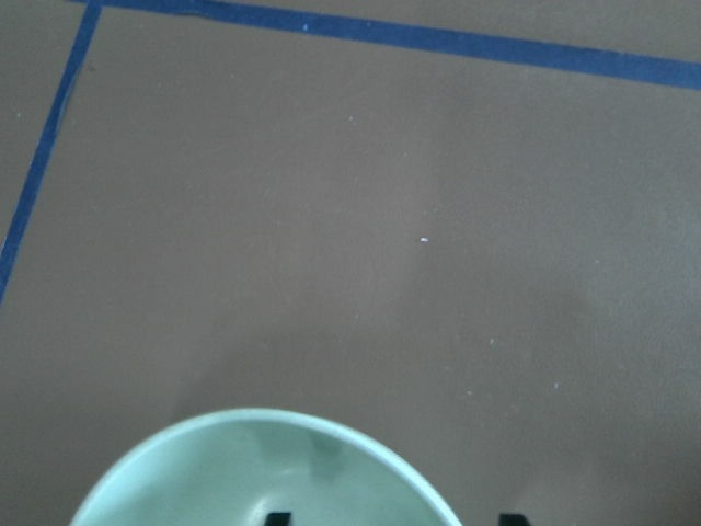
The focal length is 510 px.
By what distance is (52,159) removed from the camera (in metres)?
0.24

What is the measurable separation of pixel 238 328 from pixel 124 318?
5.5 centimetres

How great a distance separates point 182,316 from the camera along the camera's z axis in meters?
0.21

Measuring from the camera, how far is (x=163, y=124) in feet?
0.76

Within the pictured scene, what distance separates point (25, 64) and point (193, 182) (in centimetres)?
11.5

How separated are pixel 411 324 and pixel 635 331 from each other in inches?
3.07

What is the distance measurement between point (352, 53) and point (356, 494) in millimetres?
174

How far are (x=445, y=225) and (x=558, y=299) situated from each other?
0.05 metres

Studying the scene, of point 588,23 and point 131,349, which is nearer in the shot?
point 588,23

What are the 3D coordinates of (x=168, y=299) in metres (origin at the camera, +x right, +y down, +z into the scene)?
(-0.079, 0.016, 0.217)

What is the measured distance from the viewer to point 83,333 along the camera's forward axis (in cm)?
22.5

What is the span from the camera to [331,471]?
7.57 inches

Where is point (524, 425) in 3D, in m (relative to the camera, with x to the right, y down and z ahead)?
(0.061, 0.058, 0.180)

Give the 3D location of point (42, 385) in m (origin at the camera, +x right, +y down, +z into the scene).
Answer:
(-0.138, 0.055, 0.225)

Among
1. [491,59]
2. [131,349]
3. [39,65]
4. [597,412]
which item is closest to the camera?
[597,412]

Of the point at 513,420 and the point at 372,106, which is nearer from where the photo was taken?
the point at 513,420

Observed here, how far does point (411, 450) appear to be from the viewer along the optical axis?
0.602 feet

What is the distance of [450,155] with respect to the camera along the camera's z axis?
19.4 cm

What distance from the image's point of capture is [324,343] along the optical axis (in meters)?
0.20

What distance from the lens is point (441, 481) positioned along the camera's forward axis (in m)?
0.18

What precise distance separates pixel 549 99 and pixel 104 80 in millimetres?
201

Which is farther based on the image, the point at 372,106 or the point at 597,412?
the point at 372,106

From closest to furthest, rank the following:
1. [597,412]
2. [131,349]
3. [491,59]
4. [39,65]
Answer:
[597,412], [491,59], [131,349], [39,65]
